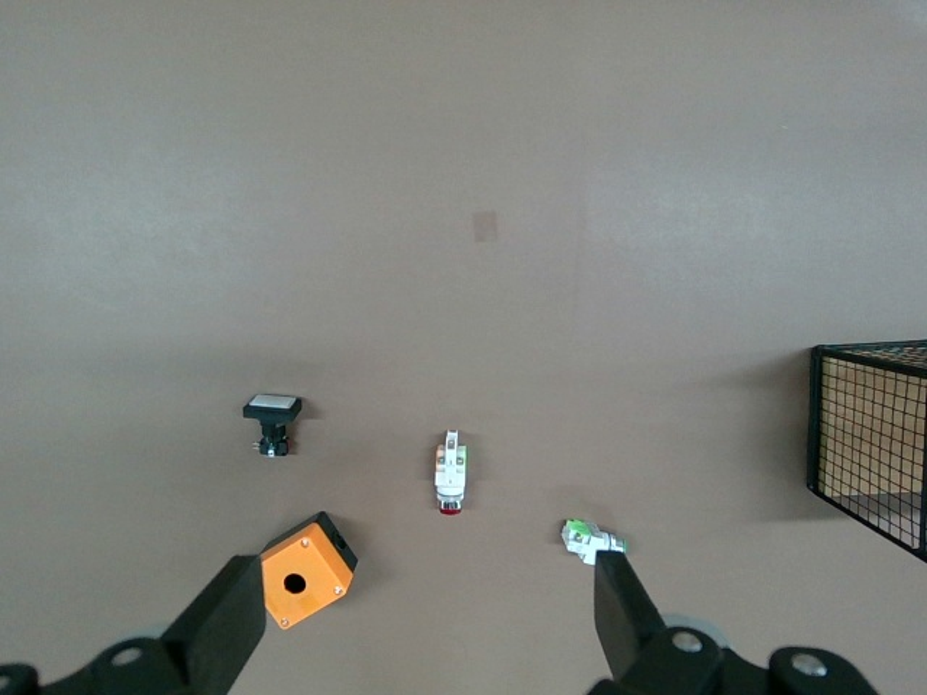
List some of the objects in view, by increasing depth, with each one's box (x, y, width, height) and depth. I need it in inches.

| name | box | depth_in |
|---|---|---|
| black wire basket | [807, 340, 120, 220] | 20.5 |
| orange block | [261, 513, 95, 117] | 21.4 |
| black plastic device | [243, 394, 60, 64] | 21.8 |
| white toy vehicle | [435, 430, 31, 85] | 22.2 |

